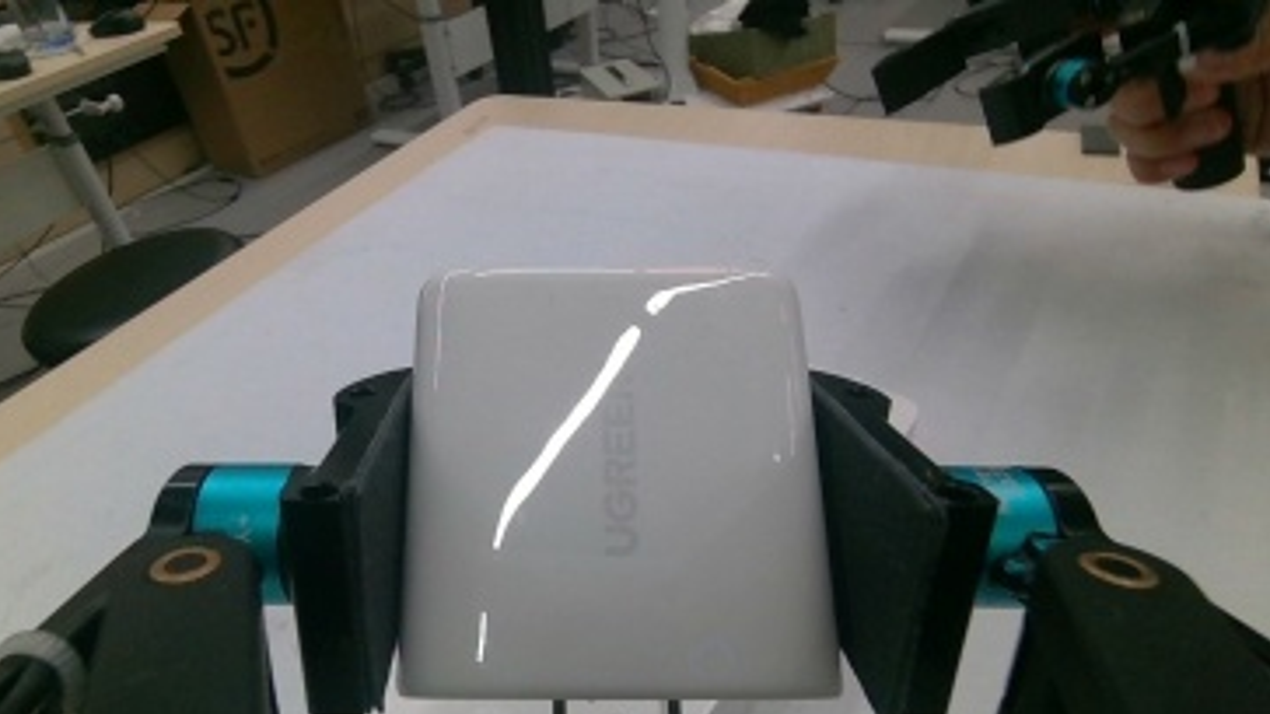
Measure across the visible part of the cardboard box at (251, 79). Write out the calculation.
Actual size ≈ 57.0 cm
Edge pixels: (185, 102), (351, 47)
Size in the image = √((351 − 185)² + (102 − 47)²) = 175 px
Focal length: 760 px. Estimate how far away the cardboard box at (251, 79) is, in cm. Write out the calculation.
Distance from the camera = focal length × actual size ÷ size in the image = 760 × 57.0 ÷ 175 = 247.5 cm
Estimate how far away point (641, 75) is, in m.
2.045
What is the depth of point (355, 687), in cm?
8.0
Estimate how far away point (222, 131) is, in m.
2.391
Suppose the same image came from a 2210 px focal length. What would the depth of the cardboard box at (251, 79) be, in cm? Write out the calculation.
Distance from the camera = focal length × actual size ÷ size in the image = 2210 × 57.0 ÷ 175 = 719.8 cm
